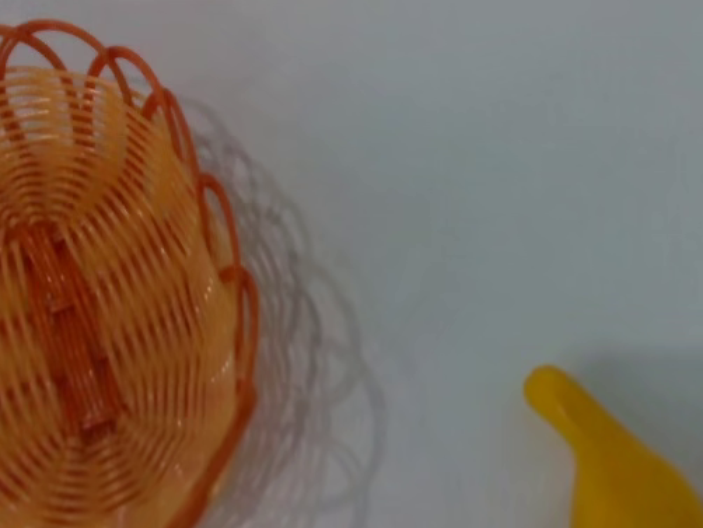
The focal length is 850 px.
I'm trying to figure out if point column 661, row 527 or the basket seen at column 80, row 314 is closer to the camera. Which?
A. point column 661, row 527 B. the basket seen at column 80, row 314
A. point column 661, row 527
